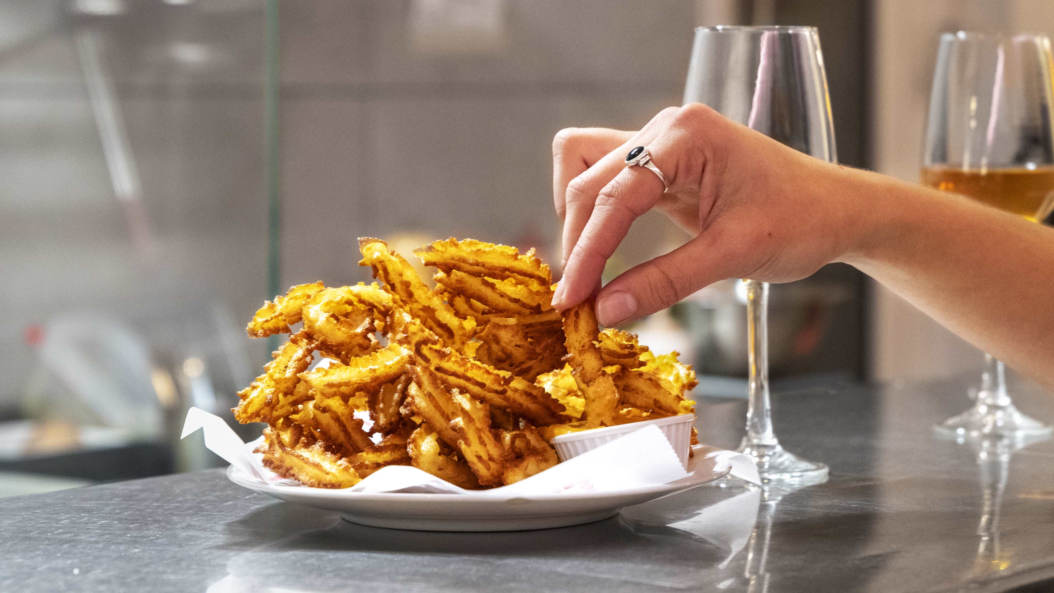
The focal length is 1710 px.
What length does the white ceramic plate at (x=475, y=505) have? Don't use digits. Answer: twenty centimetres
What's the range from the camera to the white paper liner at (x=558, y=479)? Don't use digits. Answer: sixty-nine centimetres
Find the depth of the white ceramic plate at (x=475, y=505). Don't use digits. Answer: sixty-eight centimetres
